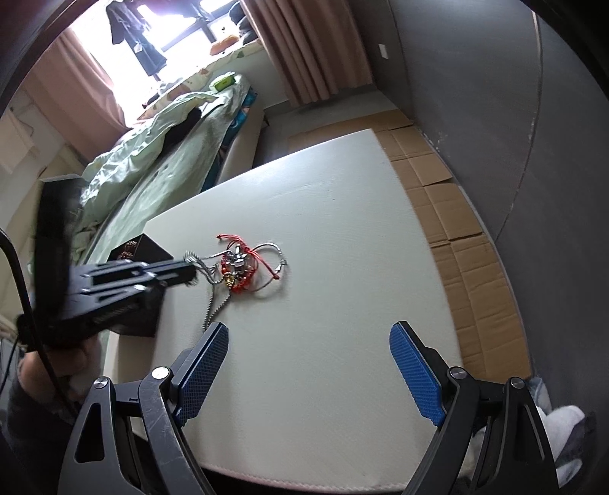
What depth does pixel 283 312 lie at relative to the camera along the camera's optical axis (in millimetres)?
180

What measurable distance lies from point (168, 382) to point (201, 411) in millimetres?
134

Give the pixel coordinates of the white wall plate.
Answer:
(385, 51)

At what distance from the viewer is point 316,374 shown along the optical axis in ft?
0.475

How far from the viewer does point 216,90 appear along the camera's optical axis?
96.3 centimetres

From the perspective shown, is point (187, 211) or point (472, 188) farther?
point (472, 188)

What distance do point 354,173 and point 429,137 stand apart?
86.3 centimetres

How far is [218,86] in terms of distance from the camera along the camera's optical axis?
36.90 inches

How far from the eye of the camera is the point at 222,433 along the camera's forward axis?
0.139 meters

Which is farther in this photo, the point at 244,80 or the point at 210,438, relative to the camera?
the point at 244,80

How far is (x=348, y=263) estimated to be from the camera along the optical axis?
0.590 ft

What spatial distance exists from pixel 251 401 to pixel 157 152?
810 millimetres

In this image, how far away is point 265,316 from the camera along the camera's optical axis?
184 mm

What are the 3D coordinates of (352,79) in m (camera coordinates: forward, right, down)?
(1.181, 0.291, -1.207)

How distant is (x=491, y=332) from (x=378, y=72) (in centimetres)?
150.9

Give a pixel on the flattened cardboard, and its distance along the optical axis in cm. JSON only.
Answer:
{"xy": [449, 198], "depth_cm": 66.3}

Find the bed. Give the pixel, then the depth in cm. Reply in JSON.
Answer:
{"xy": [152, 152], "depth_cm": 60.2}

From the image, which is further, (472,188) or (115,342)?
(472,188)

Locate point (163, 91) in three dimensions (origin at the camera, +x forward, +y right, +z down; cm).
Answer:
(134.3, -127.1, -149.8)

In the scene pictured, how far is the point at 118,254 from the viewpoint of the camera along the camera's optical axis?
10.53 inches
